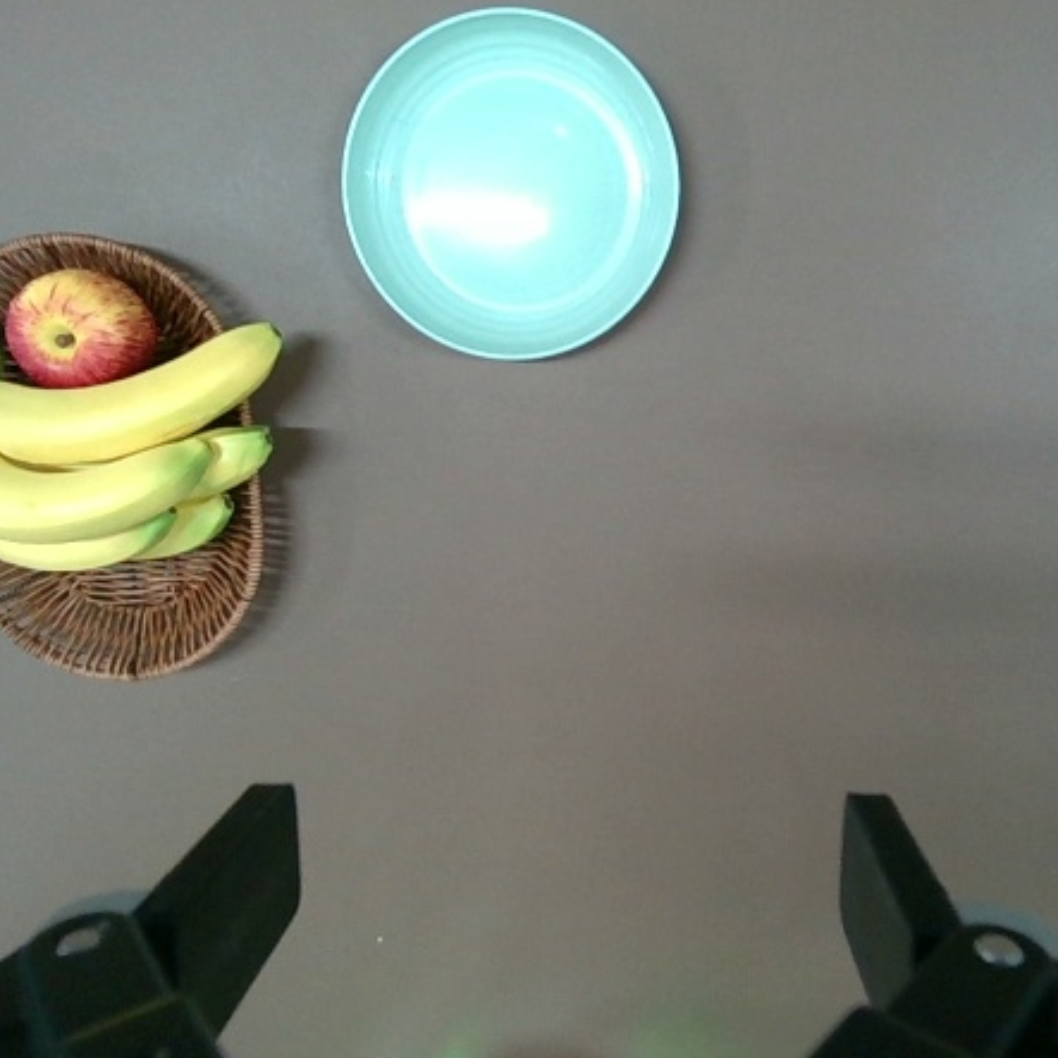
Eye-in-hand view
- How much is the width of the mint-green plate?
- 197 mm
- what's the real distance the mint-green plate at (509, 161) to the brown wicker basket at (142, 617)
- 380 mm
